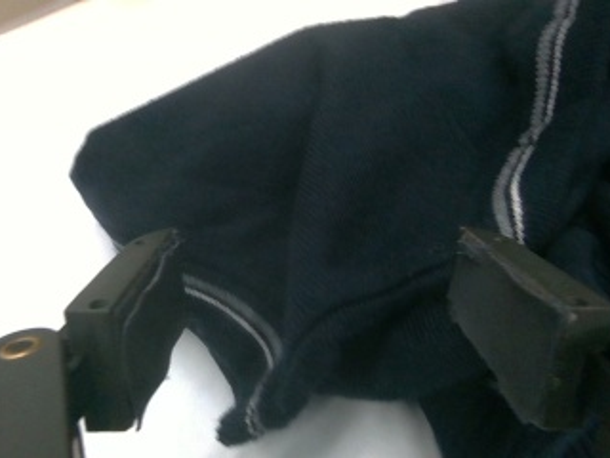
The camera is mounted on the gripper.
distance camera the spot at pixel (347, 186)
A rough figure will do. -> Depth: 125 millimetres.
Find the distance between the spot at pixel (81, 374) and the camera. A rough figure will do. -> The camera is 65 millimetres from the spot at pixel (81, 374).
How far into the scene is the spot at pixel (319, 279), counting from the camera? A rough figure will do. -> It's 114 millimetres away.
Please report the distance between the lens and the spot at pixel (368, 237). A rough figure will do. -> The depth is 124 millimetres.
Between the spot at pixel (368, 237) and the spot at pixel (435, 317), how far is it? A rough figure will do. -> Looks like 29 millimetres.
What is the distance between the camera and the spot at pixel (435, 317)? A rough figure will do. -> Maybe 119 millimetres.
